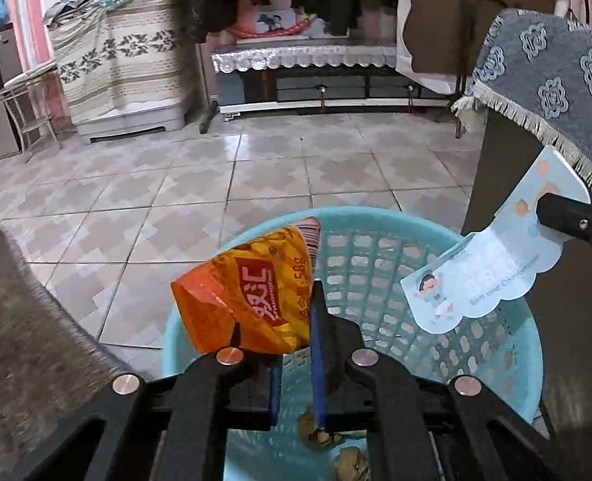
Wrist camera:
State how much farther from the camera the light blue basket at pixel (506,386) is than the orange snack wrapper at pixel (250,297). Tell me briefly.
Just about 84 millimeters.
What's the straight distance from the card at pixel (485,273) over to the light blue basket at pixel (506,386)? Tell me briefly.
Estimated: 90 millimeters.
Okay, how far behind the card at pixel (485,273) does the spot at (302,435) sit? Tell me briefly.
Approximately 156 millimeters.
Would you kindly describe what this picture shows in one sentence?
A black gripper holds an orange wrapper over a light blue plastic basket on a tiled floor, while a pale blue card with cartoon pictures is held at the right.
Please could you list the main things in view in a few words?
Gripper, orange wrapper, blue basket, pale card, fringed cloth, tiled floor
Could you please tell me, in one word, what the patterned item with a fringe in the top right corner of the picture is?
Cloth
